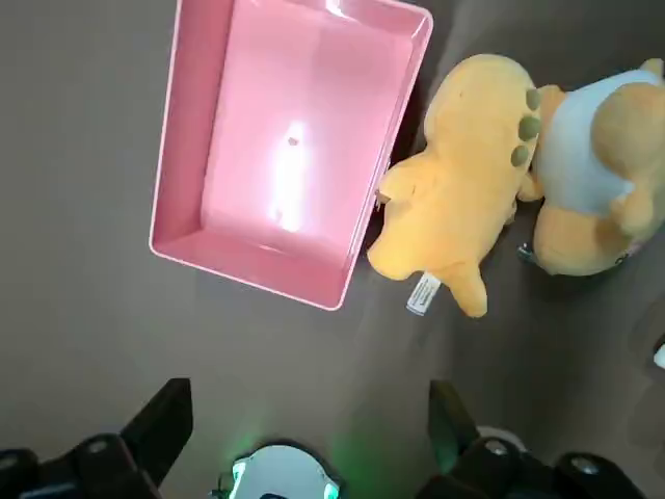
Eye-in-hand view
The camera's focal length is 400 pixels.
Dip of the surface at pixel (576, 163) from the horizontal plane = 62 deg
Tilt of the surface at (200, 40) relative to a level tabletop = 85 deg
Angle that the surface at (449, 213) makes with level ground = 7 deg
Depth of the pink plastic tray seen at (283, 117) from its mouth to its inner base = 93 millimeters
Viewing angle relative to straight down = 20 deg
